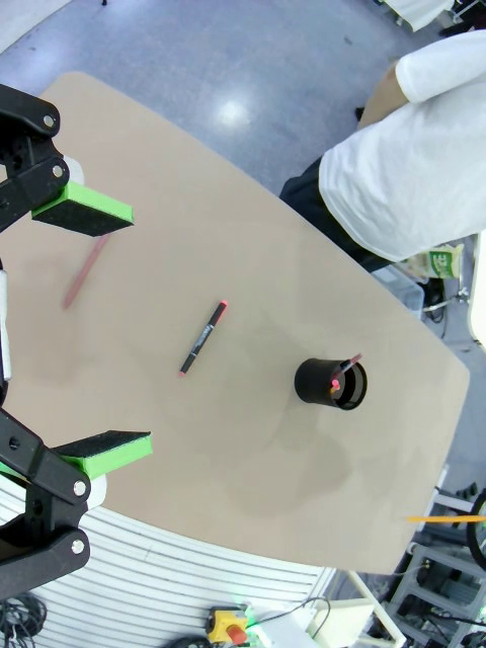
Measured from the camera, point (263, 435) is 0.61 m away.
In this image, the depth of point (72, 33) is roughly 1.33 m.
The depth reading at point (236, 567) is 0.72 m.
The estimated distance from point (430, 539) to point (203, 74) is 3.34 m.
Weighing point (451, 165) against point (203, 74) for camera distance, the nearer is point (451, 165).
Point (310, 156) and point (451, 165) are 1.48 m apart.
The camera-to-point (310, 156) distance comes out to 1.89 m.
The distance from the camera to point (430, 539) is 2.10 m.
